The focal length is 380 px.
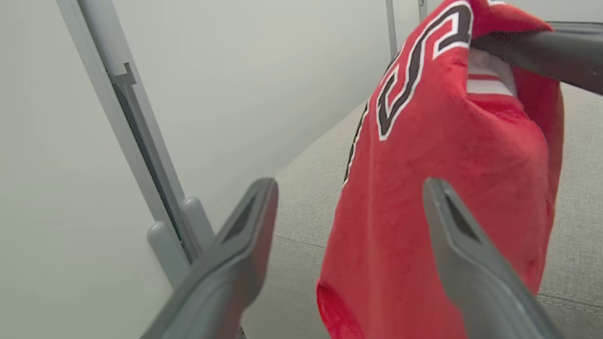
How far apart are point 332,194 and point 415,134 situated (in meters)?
0.293

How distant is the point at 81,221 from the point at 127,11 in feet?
1.066

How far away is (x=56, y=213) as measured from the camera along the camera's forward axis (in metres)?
0.571

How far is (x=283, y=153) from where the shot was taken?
983 millimetres

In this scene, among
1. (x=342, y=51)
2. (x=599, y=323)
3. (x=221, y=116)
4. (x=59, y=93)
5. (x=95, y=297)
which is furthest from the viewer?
(x=342, y=51)

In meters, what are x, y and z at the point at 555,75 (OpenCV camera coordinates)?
(0.111, -0.042, 0.152)

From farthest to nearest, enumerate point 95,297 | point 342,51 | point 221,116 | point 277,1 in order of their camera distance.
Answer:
point 342,51 > point 277,1 > point 221,116 > point 95,297

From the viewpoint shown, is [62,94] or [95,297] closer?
[62,94]

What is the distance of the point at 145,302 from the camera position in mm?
696

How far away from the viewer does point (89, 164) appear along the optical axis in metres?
0.601

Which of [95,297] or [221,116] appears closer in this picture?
[95,297]

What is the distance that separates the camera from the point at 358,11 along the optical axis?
1.241m

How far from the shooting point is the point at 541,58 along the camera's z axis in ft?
0.502

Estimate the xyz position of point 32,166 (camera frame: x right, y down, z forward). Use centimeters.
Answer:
(-34.5, -0.4, 54.1)

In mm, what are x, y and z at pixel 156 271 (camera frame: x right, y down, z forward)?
(-248, 178, 711)

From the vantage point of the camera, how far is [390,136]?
15.4cm

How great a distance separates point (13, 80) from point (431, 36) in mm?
552

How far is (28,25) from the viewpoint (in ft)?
1.708

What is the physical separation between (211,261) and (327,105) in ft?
3.540

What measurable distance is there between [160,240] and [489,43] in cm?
65.8

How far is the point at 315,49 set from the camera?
1052mm

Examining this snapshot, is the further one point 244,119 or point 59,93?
point 244,119

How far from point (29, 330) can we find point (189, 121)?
0.390 meters
